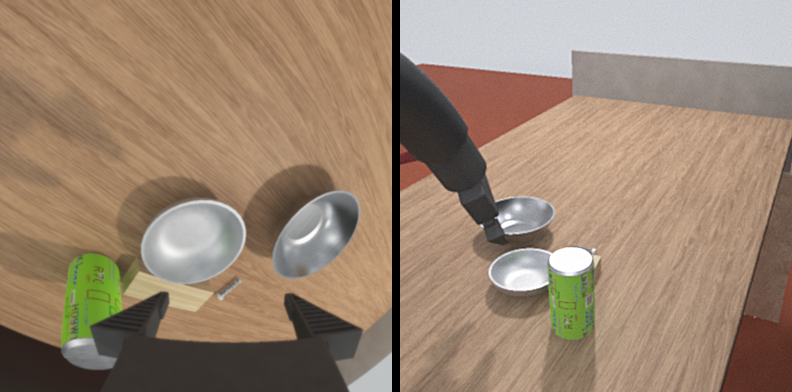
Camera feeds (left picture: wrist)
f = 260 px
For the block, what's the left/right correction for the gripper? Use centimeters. The left-right offset of the block with respect to the end effector is 9 cm left.
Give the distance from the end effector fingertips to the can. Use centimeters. The distance from the fingertips to the can is 14 cm.
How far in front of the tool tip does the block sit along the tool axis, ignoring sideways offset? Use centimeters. The fingertips would draw even with the block after a forward move of 11 cm.
